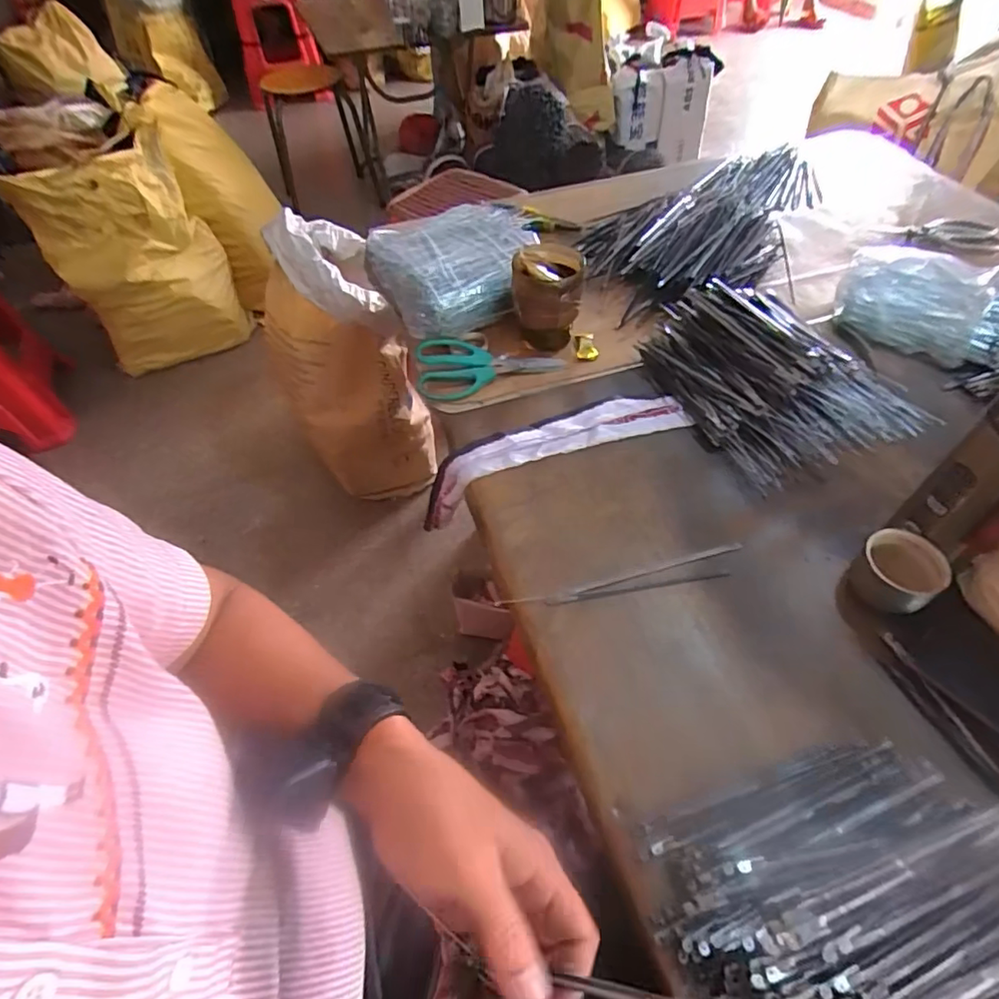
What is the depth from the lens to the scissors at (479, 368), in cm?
70.4
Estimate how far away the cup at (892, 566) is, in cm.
49.2
